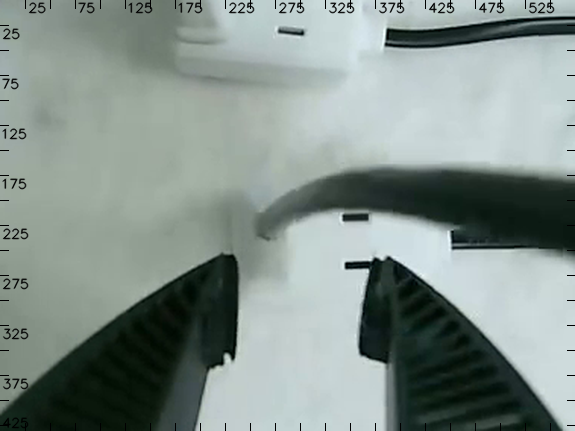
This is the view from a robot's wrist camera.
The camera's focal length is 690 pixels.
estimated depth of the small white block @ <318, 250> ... 189 mm.
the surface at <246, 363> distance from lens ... 187 mm.
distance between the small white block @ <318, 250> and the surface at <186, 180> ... 41 mm.
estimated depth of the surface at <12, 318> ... 185 mm.
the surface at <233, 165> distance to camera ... 190 mm.
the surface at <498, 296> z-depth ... 191 mm.
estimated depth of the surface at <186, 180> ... 189 mm.
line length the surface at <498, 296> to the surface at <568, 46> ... 73 mm.
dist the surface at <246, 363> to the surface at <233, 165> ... 53 mm.
